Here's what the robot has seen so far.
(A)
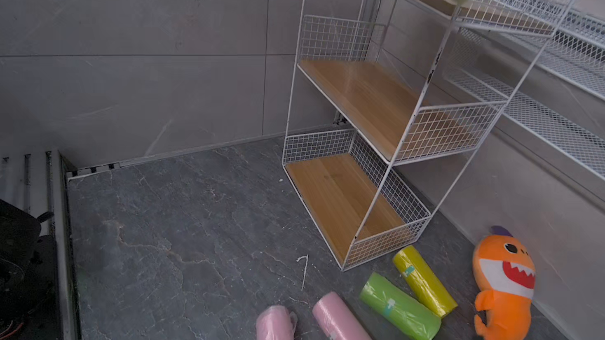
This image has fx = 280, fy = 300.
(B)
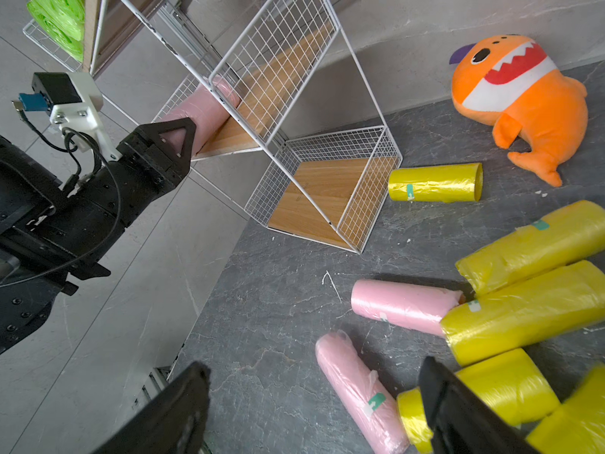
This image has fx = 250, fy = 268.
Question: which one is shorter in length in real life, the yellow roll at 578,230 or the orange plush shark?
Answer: the yellow roll

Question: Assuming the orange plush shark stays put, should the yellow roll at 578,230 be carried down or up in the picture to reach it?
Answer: up

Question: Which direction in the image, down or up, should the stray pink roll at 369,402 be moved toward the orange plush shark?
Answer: up

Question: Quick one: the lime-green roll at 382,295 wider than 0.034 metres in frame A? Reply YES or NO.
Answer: YES

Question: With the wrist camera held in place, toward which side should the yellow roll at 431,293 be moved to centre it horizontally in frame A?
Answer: left

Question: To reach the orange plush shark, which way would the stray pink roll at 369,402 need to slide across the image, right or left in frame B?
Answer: right

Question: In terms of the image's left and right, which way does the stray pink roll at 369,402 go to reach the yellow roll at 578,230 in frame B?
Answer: right

